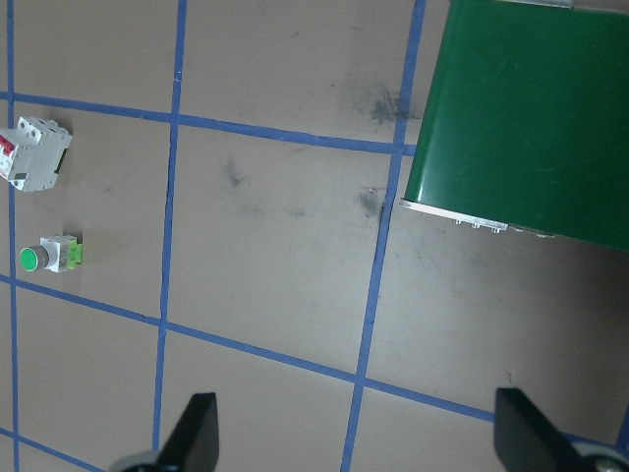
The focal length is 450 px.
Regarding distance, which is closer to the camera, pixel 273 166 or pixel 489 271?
pixel 489 271

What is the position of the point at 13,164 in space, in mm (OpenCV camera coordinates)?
(-330, -76, 489)

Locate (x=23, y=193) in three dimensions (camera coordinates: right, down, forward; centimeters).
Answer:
(-37.6, -5.3, 57.7)

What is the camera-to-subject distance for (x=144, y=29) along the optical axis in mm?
486

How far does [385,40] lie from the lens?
41.2 cm

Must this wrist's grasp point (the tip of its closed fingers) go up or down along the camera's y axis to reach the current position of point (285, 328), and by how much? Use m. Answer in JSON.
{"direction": "down", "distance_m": 0.043}

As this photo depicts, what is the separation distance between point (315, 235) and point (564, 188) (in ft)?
0.753

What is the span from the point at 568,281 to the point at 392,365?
18.2 cm

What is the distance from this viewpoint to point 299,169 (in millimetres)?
458

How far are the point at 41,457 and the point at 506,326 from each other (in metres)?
0.660

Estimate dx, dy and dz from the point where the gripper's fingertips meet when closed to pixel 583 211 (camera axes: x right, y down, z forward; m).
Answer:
(0.175, -0.075, 0.160)

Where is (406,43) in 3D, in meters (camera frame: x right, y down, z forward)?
(0.078, -0.172, 0.407)

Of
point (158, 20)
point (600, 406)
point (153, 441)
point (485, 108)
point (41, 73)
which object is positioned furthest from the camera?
point (153, 441)

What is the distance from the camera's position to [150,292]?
21.27 inches

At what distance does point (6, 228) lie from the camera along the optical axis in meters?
0.596

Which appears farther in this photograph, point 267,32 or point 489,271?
point 267,32

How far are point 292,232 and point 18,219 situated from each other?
0.381 m

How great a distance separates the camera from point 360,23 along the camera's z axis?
41.7 centimetres

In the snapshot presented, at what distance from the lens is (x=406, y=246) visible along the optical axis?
1.434 ft

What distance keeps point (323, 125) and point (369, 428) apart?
317mm

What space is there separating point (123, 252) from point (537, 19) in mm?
478

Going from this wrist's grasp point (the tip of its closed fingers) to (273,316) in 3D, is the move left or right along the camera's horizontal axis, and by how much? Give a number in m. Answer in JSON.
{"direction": "left", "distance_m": 0.061}

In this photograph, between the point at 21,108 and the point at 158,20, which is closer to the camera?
the point at 158,20

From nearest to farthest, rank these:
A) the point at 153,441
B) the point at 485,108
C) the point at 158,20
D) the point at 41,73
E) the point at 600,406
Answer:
1. the point at 485,108
2. the point at 600,406
3. the point at 158,20
4. the point at 41,73
5. the point at 153,441

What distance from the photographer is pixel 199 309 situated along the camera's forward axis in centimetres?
52.2

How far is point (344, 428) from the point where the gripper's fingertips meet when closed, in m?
0.362

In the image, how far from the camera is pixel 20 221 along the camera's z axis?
0.587 meters
